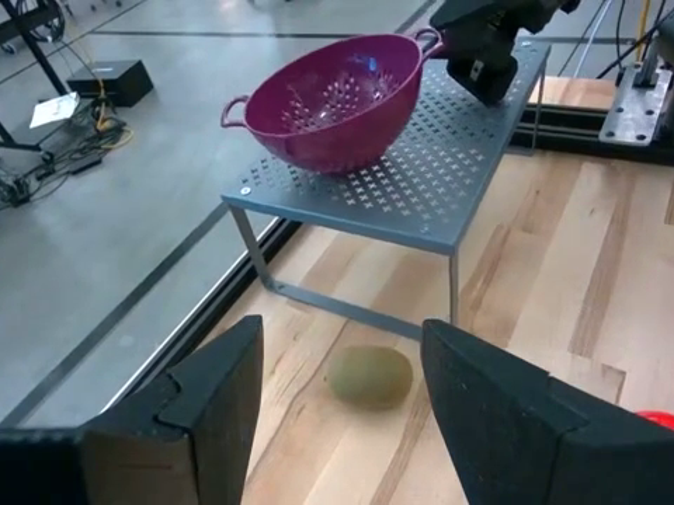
I'd like the distance from the camera to the surface at 82,147. Report lengths in centimeters.
Answer:
~275.8cm.
Nearer to camera: the surface at 172,459, or the surface at 443,66?
Answer:
The surface at 172,459.
Camera distance of the surface at 583,170? Report lengths in centimeters.
Answer:
~55.0cm.
Which one is more distant from the lens: the surface at 511,150 or the surface at 357,298?
Answer:
The surface at 511,150.
Distance of the surface at 82,110 from the lens? Report lengths in centimeters.
Answer:
~301.2cm.
What's the length of the vector from the surface at 511,150 to the surface at 583,170? Report lengths in centimeters.
Answer:
~8.8cm.
How much distance lies between the surface at 443,66 and the surface at 357,298, point to point? Report lengths in centimeters.
Answer:
~26.9cm.
